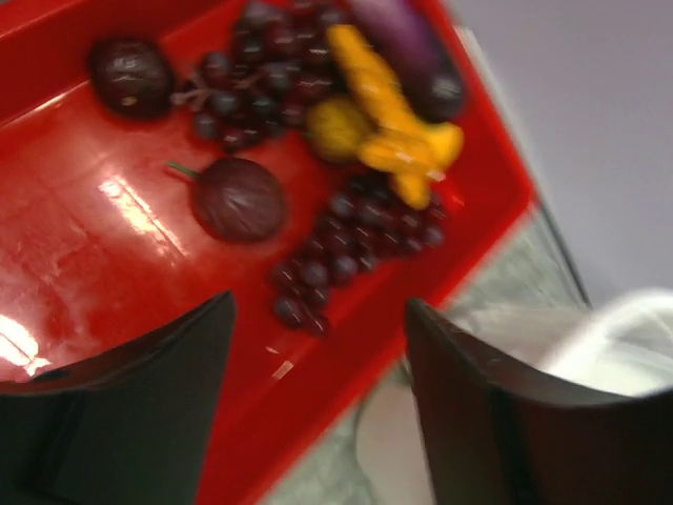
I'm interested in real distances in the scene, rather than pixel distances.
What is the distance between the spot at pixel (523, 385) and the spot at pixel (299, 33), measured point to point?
10.7 inches
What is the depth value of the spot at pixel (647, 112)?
12.4 inches
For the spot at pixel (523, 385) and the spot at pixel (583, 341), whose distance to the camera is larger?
the spot at pixel (583, 341)
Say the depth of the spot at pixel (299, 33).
10.8 inches
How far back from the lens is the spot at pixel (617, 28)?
11.6 inches
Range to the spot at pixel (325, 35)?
11.1 inches
